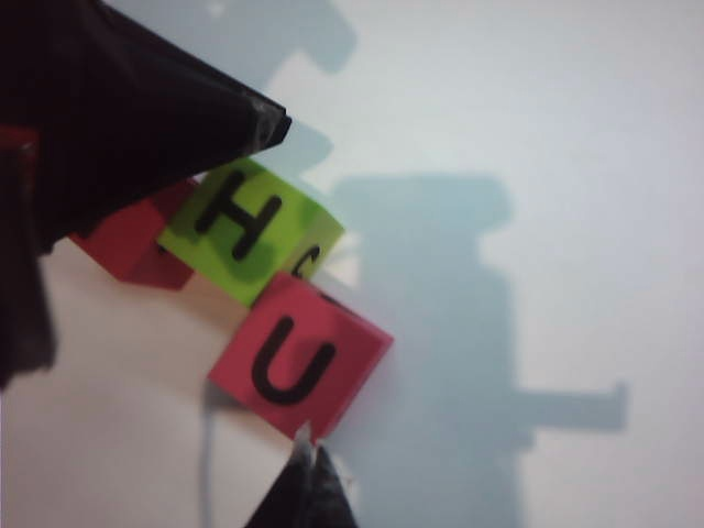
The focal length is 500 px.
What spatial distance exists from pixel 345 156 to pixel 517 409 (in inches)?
5.72

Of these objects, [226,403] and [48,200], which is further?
[226,403]

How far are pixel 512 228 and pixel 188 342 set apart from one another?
6.60 inches

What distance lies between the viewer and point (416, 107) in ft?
0.828

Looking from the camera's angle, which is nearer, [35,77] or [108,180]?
[35,77]

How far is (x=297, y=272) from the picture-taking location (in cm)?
22.2

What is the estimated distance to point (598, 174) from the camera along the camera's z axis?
0.767 feet

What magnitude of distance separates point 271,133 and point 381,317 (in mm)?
103

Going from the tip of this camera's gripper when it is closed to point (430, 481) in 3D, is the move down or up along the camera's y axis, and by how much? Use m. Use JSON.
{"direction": "down", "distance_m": 0.061}

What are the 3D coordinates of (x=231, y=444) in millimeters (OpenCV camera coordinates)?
(-61, 87, 240)

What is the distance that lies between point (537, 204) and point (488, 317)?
0.058 m

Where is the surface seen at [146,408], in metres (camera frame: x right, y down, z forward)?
(-0.105, 0.072, 0.249)

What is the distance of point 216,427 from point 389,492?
88 mm

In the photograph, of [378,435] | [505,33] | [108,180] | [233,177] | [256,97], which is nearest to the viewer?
[108,180]

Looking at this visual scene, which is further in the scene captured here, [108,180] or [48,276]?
[48,276]

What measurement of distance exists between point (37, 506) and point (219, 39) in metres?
0.260

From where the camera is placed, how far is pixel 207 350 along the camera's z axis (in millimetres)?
249

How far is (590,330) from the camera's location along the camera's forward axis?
8.82 inches

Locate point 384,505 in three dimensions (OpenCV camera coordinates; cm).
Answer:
(1.2, 11.0, 22.6)

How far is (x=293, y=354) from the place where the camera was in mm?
193

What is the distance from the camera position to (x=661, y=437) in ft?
0.702

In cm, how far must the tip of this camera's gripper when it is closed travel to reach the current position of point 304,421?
9.6

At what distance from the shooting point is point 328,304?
194 millimetres

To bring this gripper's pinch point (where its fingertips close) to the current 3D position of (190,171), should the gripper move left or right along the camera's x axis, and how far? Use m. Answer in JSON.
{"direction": "left", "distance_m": 0.041}

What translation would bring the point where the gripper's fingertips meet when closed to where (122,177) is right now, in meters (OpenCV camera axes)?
(-0.055, -0.060, 0.040)

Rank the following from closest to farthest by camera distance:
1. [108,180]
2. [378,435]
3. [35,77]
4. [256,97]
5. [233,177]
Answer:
[35,77], [108,180], [256,97], [233,177], [378,435]

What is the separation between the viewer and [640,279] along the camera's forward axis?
0.224 meters
